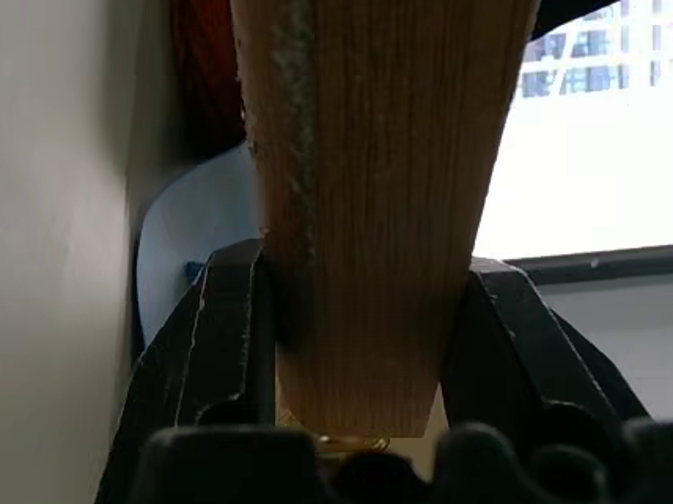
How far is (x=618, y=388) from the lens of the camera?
0.224 ft

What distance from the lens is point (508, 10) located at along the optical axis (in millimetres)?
61

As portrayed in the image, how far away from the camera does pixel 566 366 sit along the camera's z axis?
0.07m

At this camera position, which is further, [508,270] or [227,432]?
[508,270]

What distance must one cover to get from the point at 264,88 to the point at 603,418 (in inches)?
1.94

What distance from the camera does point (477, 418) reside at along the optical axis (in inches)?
3.18

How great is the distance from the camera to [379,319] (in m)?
0.09

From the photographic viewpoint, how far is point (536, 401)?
0.07 metres

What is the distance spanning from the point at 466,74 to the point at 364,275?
1.16 inches

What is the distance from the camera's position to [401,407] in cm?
11.2

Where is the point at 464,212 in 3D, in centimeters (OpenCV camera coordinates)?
(1.5, -0.5, 7.4)

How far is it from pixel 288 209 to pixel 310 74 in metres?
0.02

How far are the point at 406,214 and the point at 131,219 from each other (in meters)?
0.22

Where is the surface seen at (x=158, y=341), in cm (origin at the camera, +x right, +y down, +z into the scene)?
(-2.1, 1.1, 7.2)

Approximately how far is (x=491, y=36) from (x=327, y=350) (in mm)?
53

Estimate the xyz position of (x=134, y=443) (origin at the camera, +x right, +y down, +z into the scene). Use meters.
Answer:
(-0.021, 0.020, 0.062)

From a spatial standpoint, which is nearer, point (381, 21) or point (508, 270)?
point (381, 21)

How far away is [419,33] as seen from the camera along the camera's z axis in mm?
63

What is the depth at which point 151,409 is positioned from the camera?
64 mm
